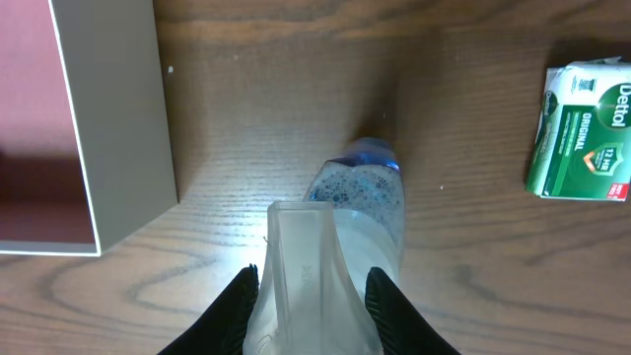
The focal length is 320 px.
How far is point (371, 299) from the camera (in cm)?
8.1
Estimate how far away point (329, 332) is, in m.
0.073
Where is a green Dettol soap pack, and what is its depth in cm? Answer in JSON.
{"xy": [582, 156], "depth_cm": 20.2}
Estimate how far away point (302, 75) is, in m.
0.241
